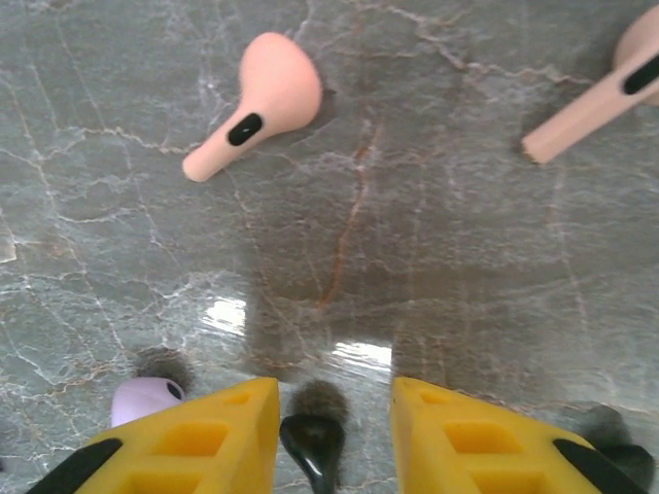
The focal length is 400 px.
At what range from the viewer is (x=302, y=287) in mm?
92

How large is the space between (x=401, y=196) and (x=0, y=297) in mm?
105

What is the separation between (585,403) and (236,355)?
0.274 feet

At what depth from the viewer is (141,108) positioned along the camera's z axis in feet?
0.27

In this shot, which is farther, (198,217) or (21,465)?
(21,465)

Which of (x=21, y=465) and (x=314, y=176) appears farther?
(x=21, y=465)

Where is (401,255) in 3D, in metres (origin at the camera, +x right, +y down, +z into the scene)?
(0.014, 0.003, 0.086)

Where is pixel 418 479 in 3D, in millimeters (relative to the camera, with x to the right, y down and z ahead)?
(14, 39, 66)

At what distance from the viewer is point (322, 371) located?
0.323 ft

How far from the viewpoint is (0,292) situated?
0.10 m

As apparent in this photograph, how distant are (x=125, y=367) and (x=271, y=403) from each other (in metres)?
0.05

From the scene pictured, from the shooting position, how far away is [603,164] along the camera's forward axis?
75 mm

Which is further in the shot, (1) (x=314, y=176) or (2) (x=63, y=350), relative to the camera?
(2) (x=63, y=350)

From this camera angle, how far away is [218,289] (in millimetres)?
94

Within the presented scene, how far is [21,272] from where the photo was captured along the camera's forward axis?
0.10 meters

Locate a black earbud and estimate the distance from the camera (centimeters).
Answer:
[314,446], 9.5 centimeters

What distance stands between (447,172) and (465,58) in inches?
0.82

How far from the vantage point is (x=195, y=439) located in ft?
0.24
